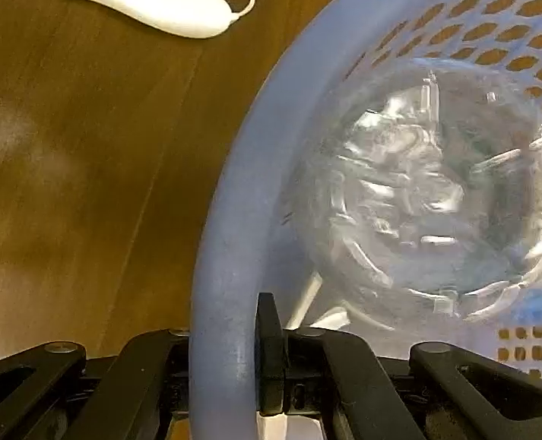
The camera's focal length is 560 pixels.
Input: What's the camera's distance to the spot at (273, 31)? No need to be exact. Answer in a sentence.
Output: The spot at (273, 31) appears at a camera distance of 31cm.
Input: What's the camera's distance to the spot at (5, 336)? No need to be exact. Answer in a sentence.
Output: The spot at (5, 336) appears at a camera distance of 24cm.
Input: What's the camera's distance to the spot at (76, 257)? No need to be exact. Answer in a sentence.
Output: The spot at (76, 257) appears at a camera distance of 26cm.
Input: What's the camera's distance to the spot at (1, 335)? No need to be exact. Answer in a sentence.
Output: The spot at (1, 335) appears at a camera distance of 23cm.
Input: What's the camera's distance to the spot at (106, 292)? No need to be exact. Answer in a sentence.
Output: The spot at (106, 292) appears at a camera distance of 26cm.
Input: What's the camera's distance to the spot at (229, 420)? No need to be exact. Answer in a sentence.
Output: The spot at (229, 420) appears at a camera distance of 9cm.
